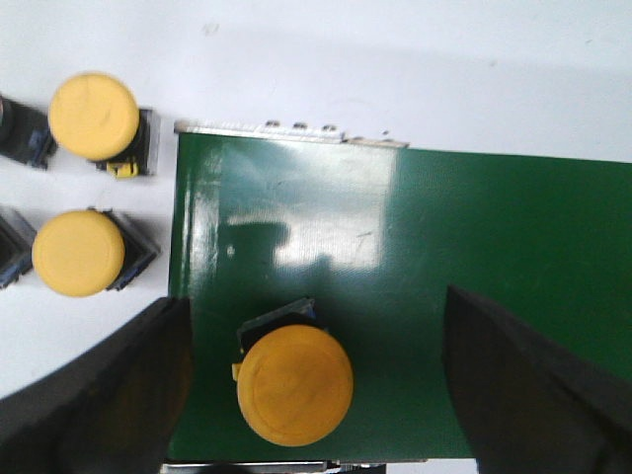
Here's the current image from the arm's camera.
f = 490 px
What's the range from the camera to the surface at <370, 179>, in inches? 9.3 inches
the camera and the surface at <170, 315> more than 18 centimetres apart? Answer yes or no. no
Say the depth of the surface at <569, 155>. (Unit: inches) 12.9 inches
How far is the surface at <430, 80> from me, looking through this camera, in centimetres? 31.5 centimetres
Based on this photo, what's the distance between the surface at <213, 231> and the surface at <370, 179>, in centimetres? 7.9 centimetres
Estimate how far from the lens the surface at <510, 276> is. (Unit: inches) 9.6 inches
